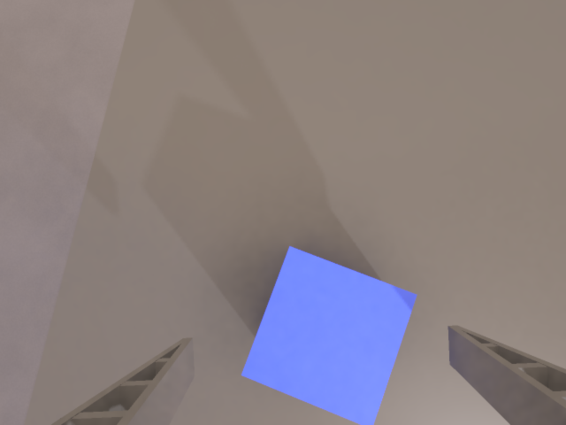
alignment offset from the gripper axis to the cube (centimeters) = 0.3 to the right; 0.7 up
claw alignment to the spot at pixel (509,298) (centimeters) = 9.4 to the right; 0.9 up
the spot at pixel (410,175) vs the spot at pixel (22,136) gripper proximity = spot at pixel (410,175)
fingers to the spot at pixel (509,298) forward along the approach axis (centimeters) = 3.9
the cube camera range (centimeters) = 11.9
